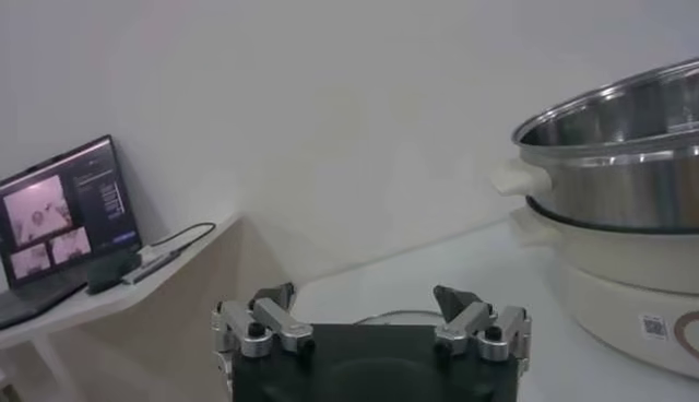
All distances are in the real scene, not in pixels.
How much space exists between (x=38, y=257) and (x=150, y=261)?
16.58 inches

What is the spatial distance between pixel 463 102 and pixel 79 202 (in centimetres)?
80.8

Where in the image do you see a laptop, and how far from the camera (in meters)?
[67, 214], 0.759 meters

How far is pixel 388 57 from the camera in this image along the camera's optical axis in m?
0.646

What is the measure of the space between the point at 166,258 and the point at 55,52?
538 mm

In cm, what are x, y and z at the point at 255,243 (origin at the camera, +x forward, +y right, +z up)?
(77.4, -20.7, -8.7)

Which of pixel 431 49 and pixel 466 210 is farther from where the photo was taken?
pixel 466 210

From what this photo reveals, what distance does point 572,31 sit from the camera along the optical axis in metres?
0.599

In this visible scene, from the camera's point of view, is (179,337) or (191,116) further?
(179,337)

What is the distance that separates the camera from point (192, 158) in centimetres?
73.6

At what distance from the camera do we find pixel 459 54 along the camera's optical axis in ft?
2.072

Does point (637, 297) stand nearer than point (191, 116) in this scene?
Yes

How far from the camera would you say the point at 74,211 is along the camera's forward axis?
0.756 meters

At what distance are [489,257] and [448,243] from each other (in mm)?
112

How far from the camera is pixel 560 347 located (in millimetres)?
390

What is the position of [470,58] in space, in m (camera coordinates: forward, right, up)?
(0.631, 0.210, 0.254)

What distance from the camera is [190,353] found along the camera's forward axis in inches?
34.62

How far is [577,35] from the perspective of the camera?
1.968ft
